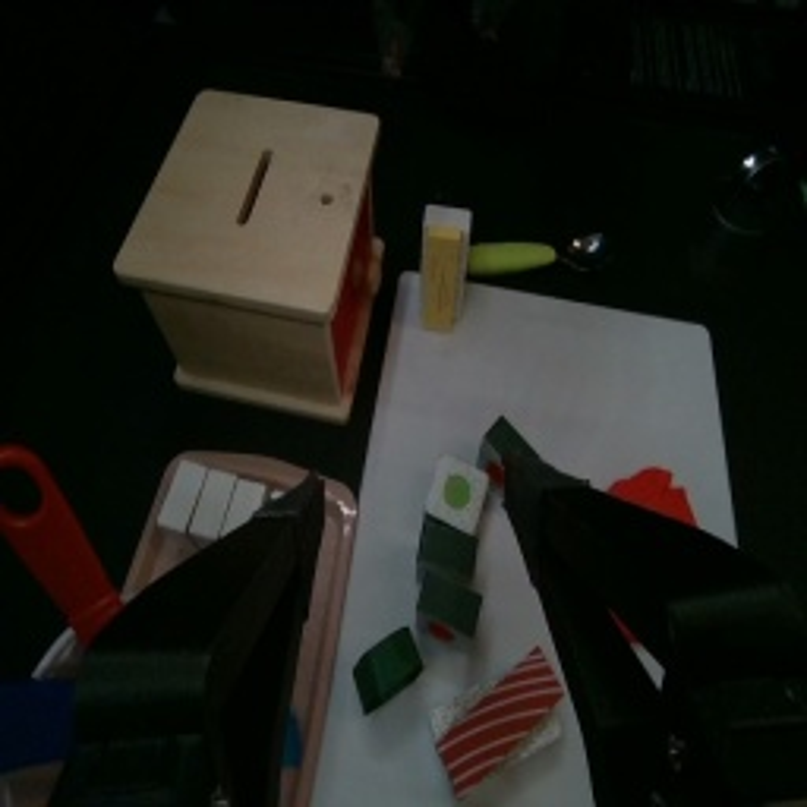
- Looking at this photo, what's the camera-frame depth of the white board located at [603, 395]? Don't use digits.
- Thirty-eight centimetres.
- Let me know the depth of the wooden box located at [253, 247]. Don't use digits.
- Thirty-one centimetres.
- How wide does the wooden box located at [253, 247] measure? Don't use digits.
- Seventeen centimetres.
